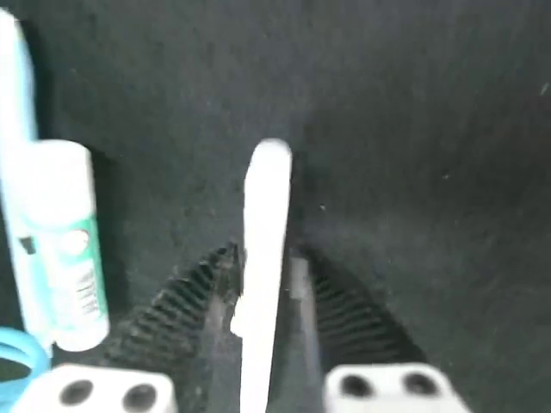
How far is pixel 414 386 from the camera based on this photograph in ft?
0.25

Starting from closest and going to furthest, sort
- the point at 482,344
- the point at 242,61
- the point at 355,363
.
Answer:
the point at 355,363 → the point at 242,61 → the point at 482,344

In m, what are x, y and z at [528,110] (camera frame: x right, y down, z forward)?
(0.079, -0.028, 0.119)

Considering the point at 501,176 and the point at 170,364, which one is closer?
the point at 170,364

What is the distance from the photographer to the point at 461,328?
0.529 feet

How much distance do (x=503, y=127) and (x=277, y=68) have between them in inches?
2.86

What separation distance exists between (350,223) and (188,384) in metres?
0.08

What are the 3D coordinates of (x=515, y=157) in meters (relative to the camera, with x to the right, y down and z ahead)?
(0.079, -0.015, 0.126)

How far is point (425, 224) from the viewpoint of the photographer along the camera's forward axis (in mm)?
140

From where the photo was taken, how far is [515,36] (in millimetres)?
110

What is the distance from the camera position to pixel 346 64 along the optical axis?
11.6 cm

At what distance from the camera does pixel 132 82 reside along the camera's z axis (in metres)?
0.12

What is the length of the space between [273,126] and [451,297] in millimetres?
98

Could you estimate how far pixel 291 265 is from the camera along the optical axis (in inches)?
4.96

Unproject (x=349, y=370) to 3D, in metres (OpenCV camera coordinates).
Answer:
(0.016, 0.034, 0.080)

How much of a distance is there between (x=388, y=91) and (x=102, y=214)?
109mm

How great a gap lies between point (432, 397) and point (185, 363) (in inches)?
1.98

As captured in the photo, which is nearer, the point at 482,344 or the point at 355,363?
the point at 355,363

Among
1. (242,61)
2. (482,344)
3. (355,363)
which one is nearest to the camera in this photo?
(355,363)

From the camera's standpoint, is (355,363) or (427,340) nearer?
(355,363)

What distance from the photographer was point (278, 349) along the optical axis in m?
0.17

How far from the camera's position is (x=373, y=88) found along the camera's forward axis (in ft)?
0.39

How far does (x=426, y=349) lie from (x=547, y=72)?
11.6cm
